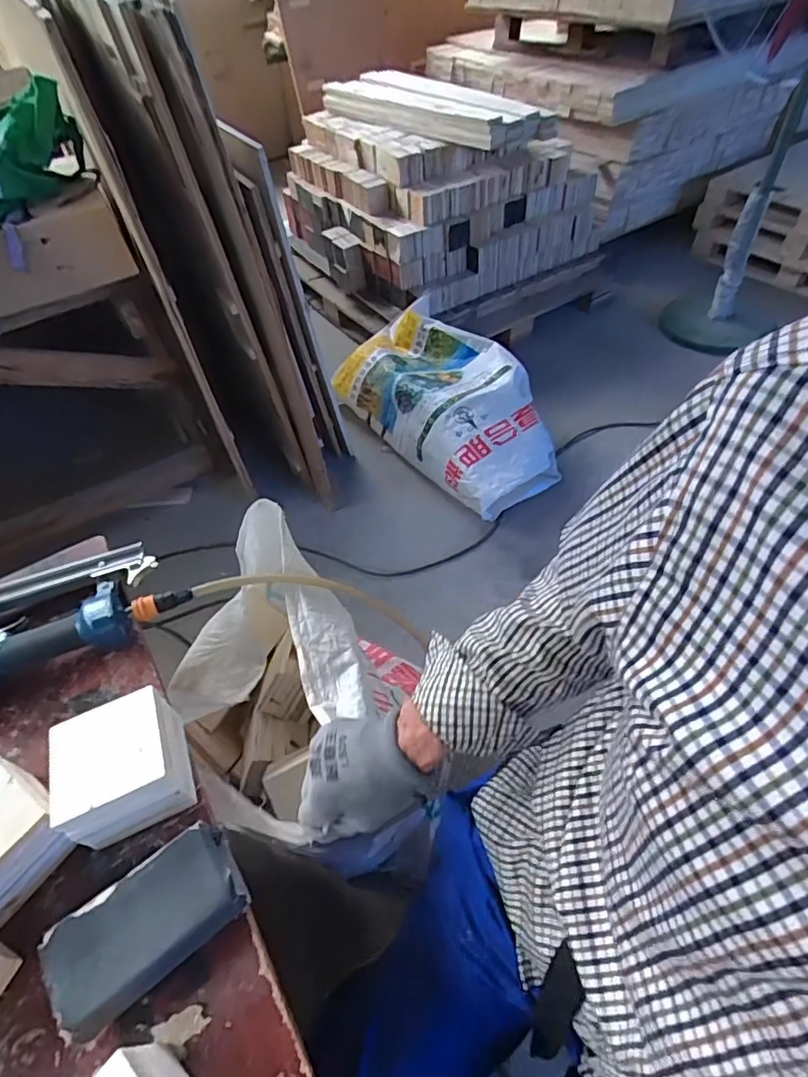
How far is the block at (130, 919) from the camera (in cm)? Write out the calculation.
Opposite edges: (49, 1001), (231, 851)
Physical size ≈ 18.8 cm
Size in the image = √((231 − 49)² + (1001 − 851)²) = 236 px
Focal length ≈ 540 px
Depth = focal length × physical size / size in the image = 540 × 18.8 / 236 = 43.0 cm
